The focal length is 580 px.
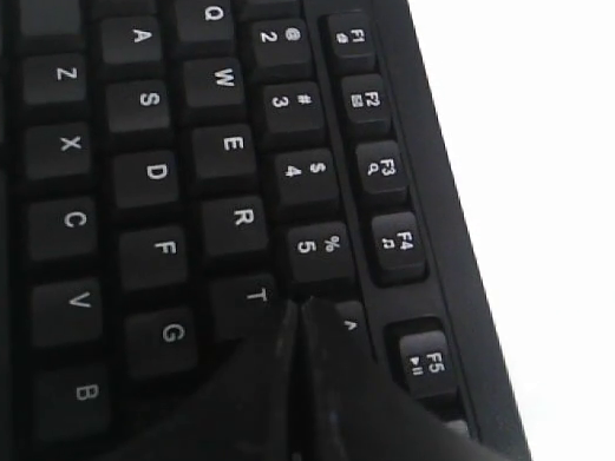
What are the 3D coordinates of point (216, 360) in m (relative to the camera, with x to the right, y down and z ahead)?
(-0.020, 0.028, 0.129)

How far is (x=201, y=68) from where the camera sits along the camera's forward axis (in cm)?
14.6

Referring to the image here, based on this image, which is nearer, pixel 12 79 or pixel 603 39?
pixel 12 79

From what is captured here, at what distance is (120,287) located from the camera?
0.426ft

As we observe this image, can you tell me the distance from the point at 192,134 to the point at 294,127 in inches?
0.99

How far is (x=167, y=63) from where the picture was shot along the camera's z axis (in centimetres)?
14.8

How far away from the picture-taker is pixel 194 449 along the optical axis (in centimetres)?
6.3

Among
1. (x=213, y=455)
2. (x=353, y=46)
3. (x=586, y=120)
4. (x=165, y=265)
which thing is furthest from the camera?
(x=586, y=120)

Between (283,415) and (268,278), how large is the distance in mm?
62

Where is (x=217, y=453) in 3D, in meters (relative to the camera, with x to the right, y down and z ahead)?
(-0.009, 0.023, 0.062)

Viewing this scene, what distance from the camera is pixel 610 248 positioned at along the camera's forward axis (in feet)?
0.57

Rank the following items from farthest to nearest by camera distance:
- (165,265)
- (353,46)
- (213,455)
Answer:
(353,46), (165,265), (213,455)

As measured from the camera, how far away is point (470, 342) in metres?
0.14

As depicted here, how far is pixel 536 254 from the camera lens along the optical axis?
170 mm

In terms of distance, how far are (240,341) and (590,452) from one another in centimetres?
9.9

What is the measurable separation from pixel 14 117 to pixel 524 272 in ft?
0.46

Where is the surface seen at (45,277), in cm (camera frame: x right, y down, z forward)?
(-5.8, 1.0, 12.9)

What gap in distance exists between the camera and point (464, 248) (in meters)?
0.14

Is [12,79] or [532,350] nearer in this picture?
[12,79]

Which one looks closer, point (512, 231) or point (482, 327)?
point (482, 327)

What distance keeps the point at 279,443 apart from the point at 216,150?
0.09m

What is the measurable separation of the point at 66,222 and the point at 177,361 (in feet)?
0.13

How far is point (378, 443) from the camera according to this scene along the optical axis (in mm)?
66
